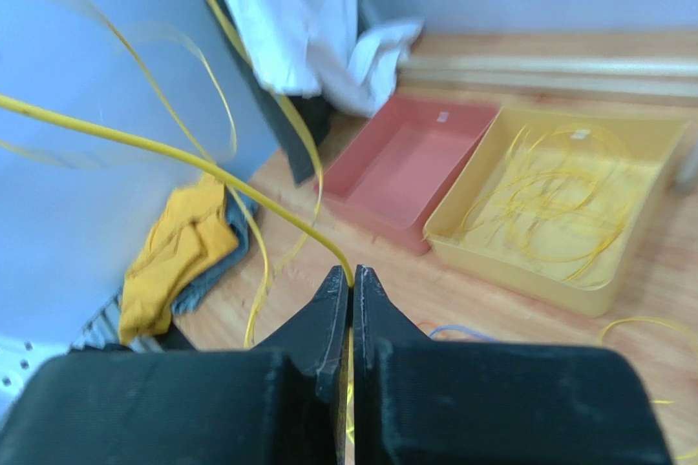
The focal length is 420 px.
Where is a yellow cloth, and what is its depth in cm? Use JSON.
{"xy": [189, 241], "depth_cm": 62.7}
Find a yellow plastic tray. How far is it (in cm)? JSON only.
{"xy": [652, 144], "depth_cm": 41.6}
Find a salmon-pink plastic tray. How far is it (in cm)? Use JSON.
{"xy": [390, 176], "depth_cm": 61.3}
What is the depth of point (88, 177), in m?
0.665
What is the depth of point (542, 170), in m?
0.498
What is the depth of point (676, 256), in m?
0.375
